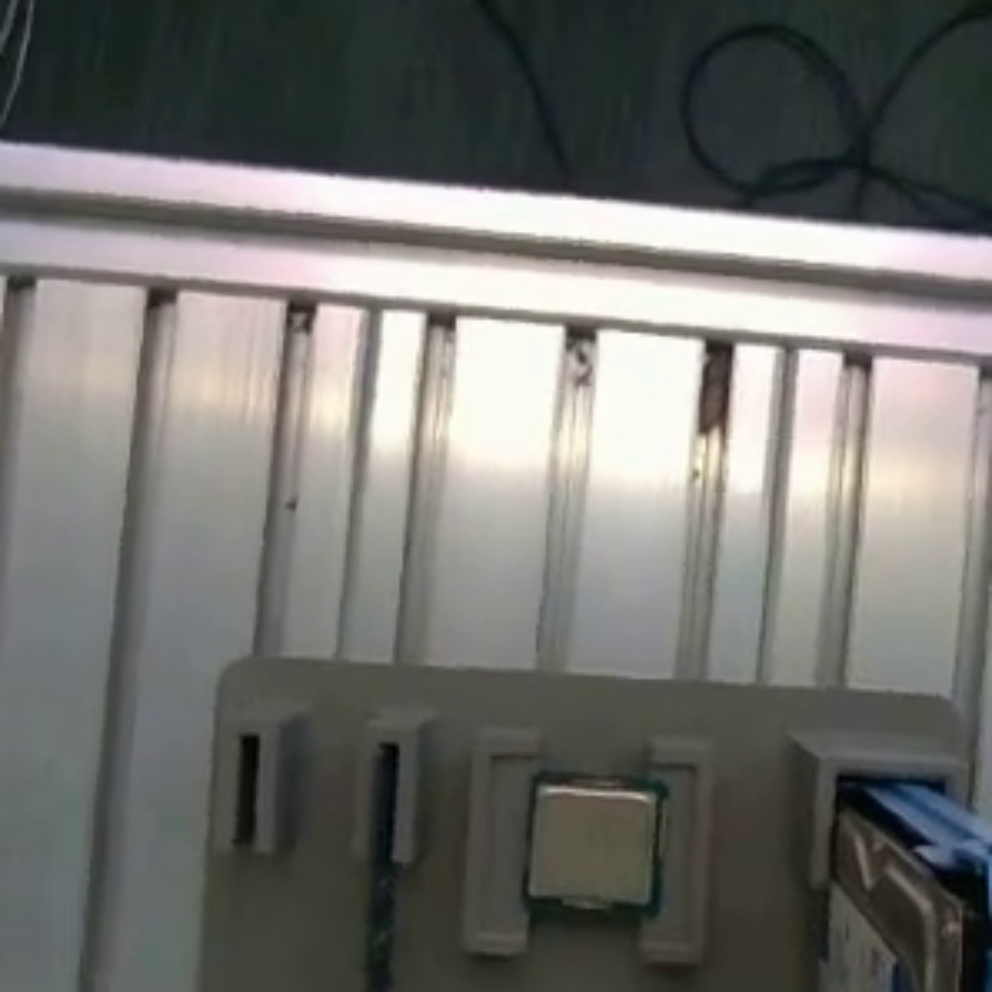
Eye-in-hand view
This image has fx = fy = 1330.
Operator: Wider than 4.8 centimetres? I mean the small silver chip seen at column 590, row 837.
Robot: No.
